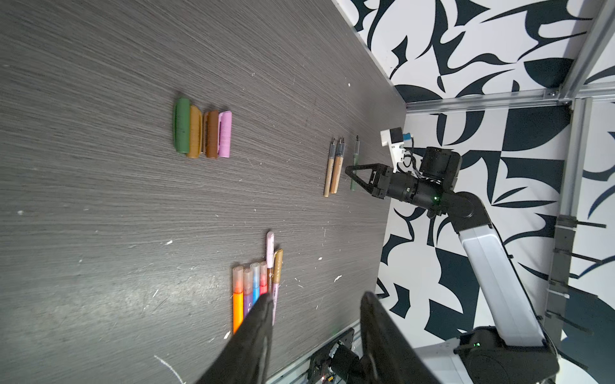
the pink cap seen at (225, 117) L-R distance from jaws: left by 4.6 in
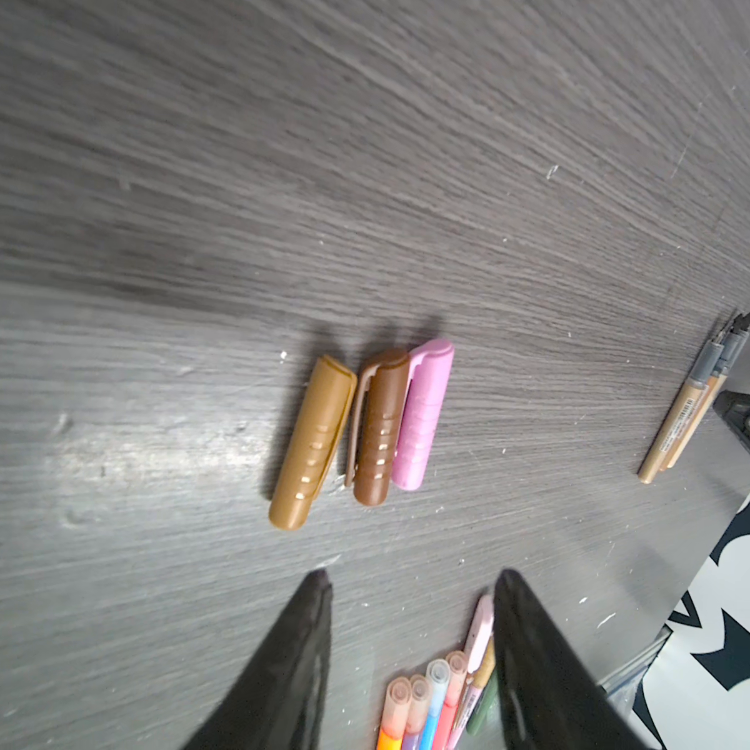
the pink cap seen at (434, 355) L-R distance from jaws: right by 0.4 in
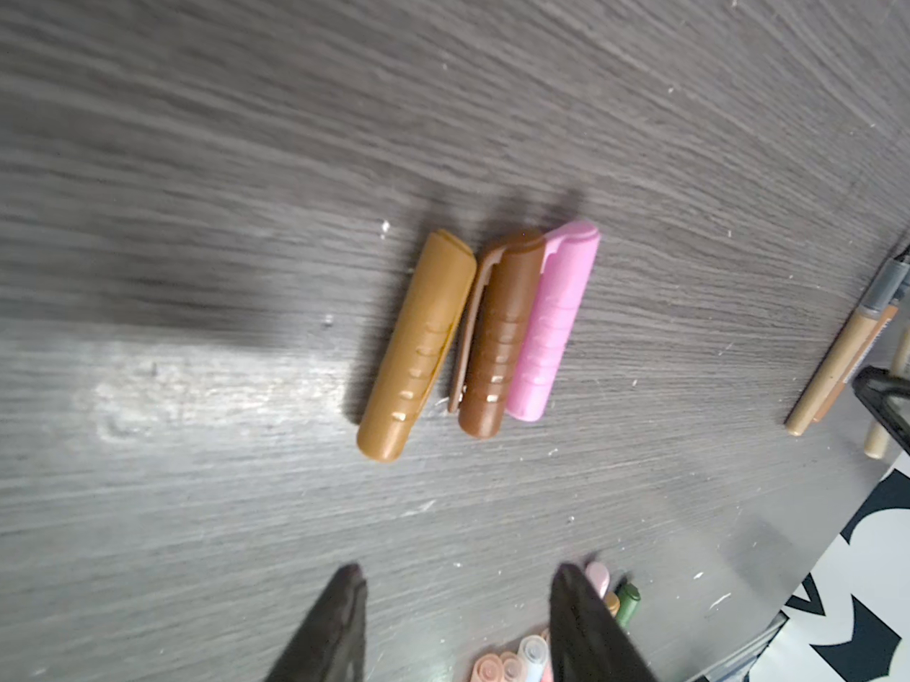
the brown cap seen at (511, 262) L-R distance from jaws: right by 0.6 in
